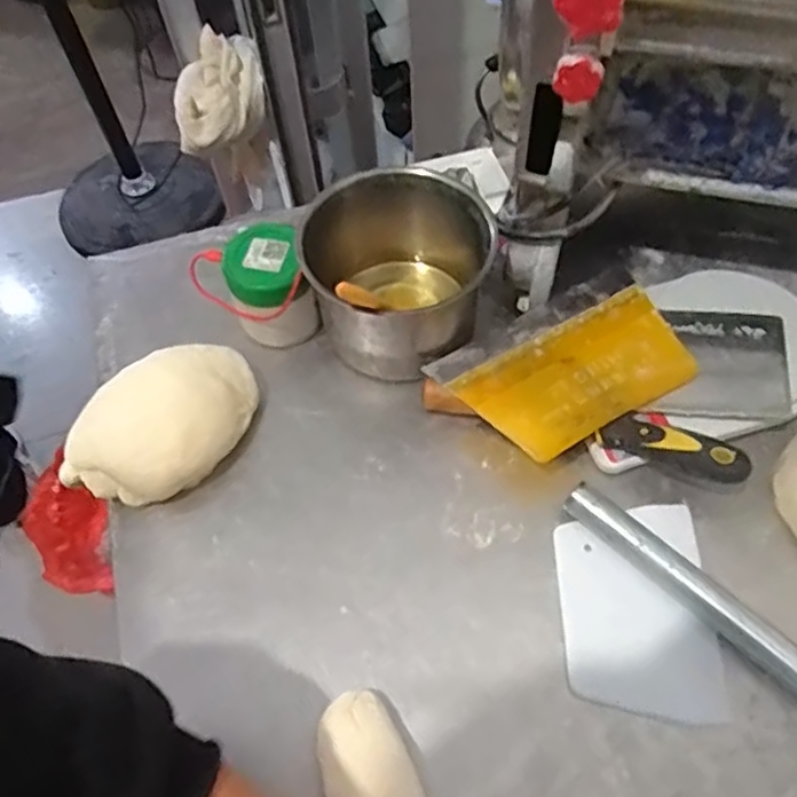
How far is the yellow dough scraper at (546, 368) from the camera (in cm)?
56.4
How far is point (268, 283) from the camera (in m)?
0.579
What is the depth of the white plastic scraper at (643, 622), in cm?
49.5
